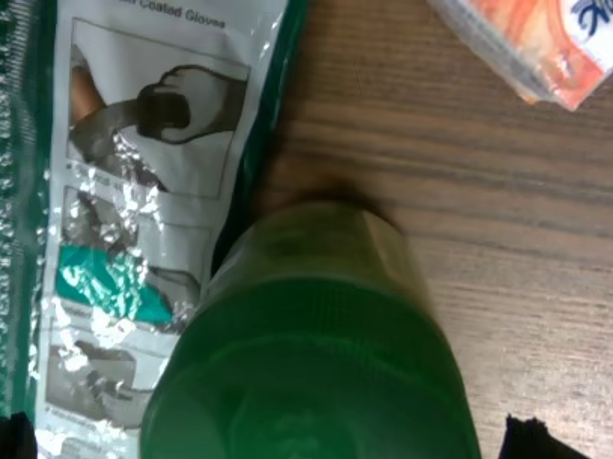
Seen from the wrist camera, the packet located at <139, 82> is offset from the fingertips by 3.1 cm to the left.
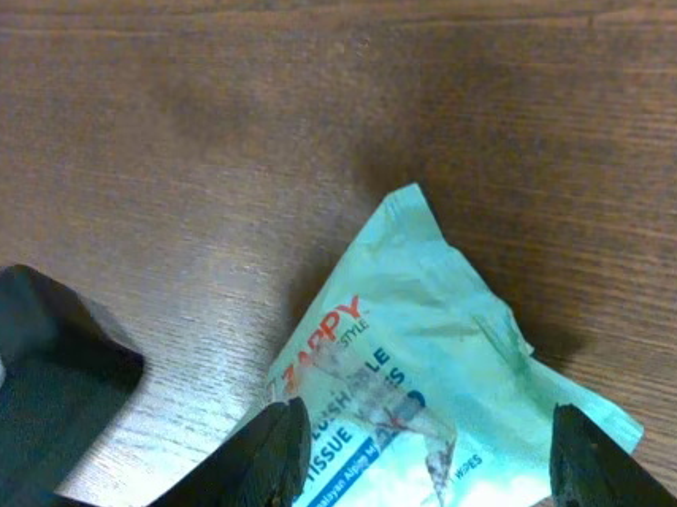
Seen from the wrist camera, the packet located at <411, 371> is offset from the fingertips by 0.1 cm to the left.
